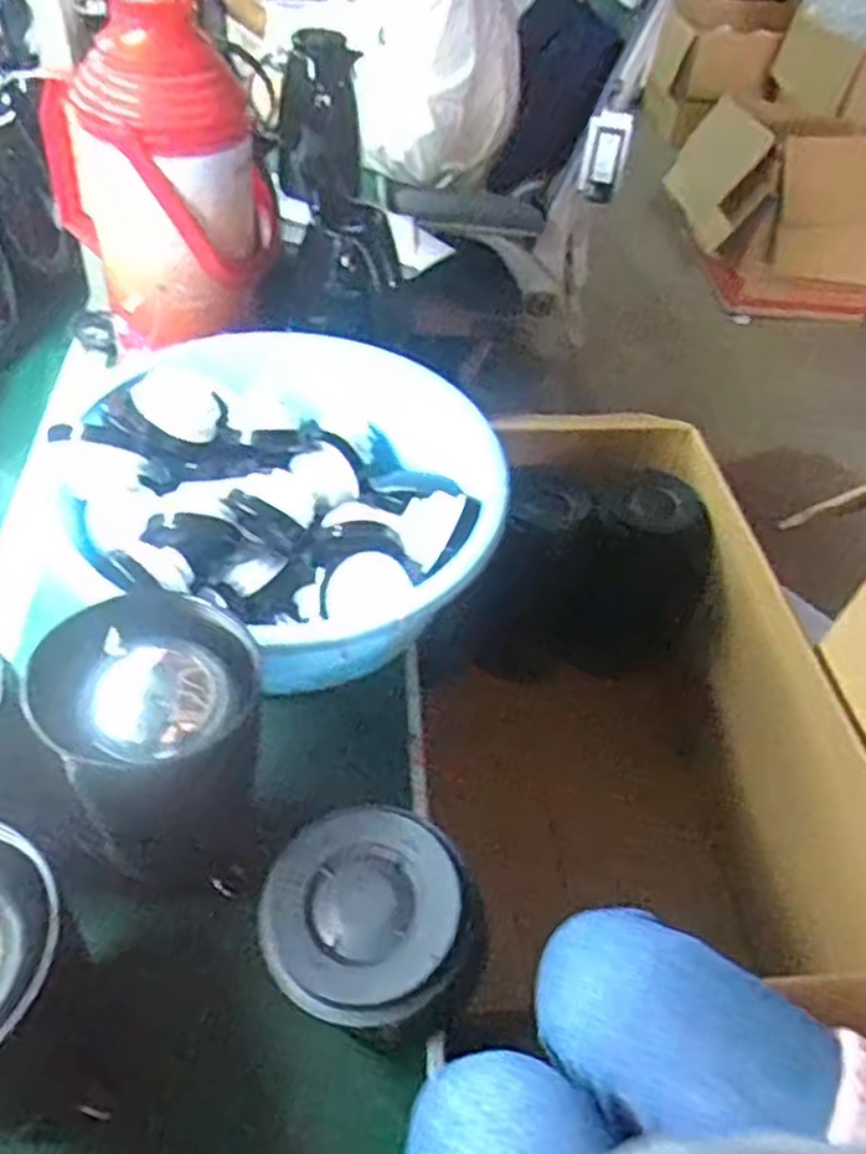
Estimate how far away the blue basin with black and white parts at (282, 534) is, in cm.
72.9
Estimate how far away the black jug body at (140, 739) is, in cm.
56.3
